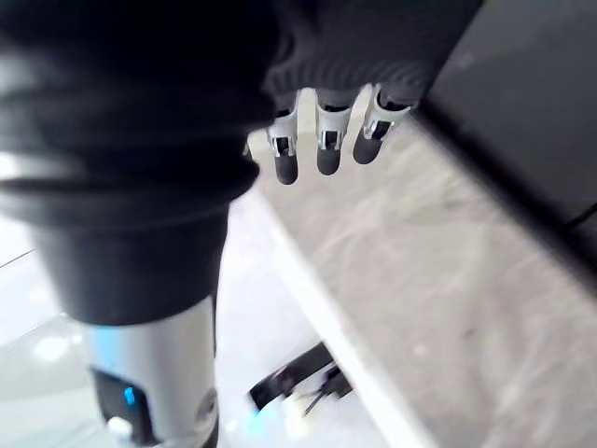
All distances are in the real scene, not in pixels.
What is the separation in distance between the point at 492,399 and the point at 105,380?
0.234 m

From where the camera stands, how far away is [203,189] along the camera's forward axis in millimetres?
67

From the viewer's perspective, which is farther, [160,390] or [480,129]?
[480,129]

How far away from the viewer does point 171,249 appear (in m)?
0.073

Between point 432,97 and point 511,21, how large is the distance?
0.313ft

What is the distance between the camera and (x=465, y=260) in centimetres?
23.1

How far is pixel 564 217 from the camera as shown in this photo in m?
0.240

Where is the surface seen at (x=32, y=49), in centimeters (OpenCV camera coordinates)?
(-3.0, -2.1, 3.2)

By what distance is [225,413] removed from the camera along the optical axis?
24.61 inches

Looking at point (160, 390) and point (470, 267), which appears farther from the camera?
point (470, 267)

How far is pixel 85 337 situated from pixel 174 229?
5.1 cm

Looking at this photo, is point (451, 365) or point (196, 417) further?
point (451, 365)

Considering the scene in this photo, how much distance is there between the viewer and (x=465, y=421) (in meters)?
0.190

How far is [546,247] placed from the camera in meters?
0.231

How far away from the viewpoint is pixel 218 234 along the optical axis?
0.081 meters

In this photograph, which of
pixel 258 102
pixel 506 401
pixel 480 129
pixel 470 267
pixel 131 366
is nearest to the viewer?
pixel 258 102

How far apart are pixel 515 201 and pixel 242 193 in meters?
0.281

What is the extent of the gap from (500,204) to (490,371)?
5.47 inches

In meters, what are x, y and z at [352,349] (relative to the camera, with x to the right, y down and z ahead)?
(0.046, 0.088, 0.213)

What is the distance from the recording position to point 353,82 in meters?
0.056

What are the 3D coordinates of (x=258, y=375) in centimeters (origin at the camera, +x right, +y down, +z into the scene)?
(-7.4, 32.8, 64.6)

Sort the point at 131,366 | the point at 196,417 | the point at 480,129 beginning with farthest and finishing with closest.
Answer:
1. the point at 480,129
2. the point at 196,417
3. the point at 131,366

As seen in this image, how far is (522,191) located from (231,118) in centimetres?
30.0
